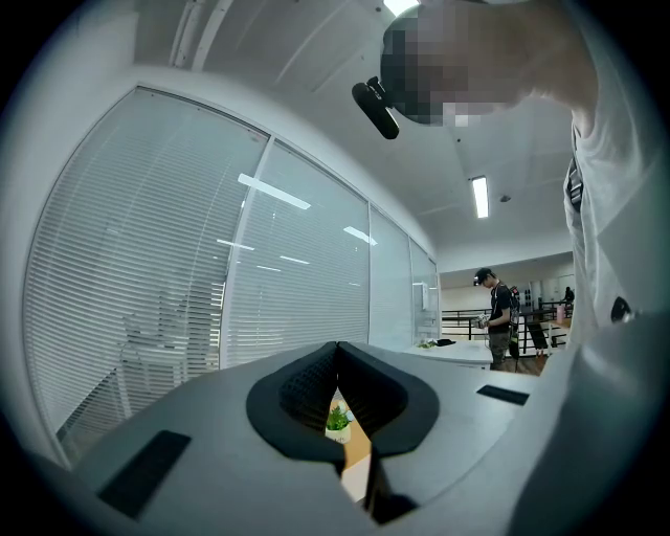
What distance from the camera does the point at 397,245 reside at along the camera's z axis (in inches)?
82.04

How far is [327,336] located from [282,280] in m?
0.503

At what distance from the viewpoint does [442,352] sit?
5.032 ft

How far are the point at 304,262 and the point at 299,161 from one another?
0.801m

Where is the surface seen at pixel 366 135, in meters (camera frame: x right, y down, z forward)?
(0.473, -1.963, 1.944)

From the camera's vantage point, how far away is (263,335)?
0.741 metres

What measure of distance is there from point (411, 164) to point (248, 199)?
9.458 feet

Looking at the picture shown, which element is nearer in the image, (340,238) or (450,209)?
(340,238)

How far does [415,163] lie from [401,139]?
0.554 metres

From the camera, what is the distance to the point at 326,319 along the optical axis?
3.446 ft

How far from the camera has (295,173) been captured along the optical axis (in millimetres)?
1045

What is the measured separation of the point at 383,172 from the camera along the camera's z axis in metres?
2.288

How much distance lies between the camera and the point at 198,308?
0.548m

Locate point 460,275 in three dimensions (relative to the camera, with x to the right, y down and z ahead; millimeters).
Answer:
(3377, 259, 3625)

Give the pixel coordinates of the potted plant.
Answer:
(338, 422)

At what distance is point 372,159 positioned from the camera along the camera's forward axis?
2.085 metres

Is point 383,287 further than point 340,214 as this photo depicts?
Yes

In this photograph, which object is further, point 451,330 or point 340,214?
point 451,330

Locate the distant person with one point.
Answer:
[500,319]
